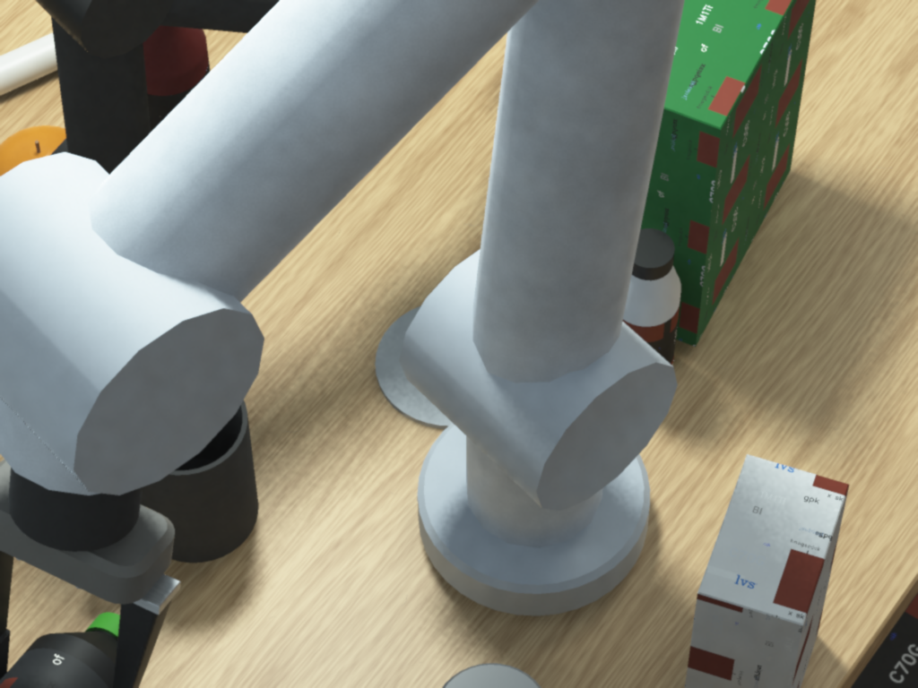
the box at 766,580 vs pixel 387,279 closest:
the box at 766,580
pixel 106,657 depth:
5 ft
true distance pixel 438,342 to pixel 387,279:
1 ft
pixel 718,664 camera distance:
5 ft
